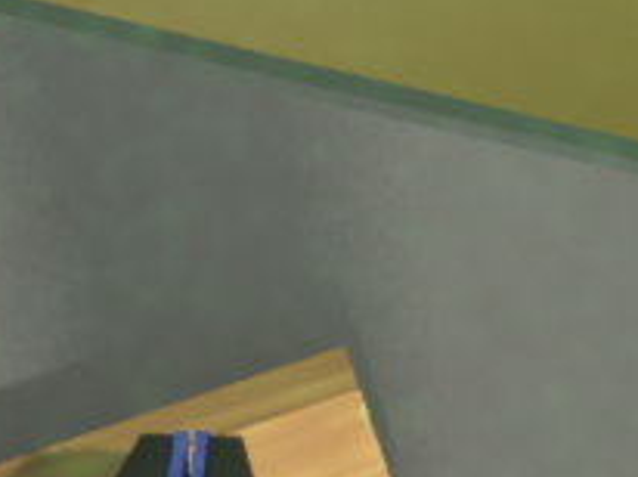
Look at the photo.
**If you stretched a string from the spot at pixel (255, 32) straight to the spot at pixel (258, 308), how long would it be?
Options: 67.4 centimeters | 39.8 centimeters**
67.4 centimeters

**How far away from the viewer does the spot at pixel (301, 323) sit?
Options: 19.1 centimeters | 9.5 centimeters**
19.1 centimeters

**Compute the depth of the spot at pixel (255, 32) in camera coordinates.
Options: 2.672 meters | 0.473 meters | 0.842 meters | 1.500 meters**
0.842 meters

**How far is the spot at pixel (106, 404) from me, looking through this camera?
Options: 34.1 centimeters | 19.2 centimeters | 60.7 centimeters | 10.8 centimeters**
19.2 centimeters

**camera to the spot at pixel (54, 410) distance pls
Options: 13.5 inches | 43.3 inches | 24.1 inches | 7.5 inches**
7.5 inches

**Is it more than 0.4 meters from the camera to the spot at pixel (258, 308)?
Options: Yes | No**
No

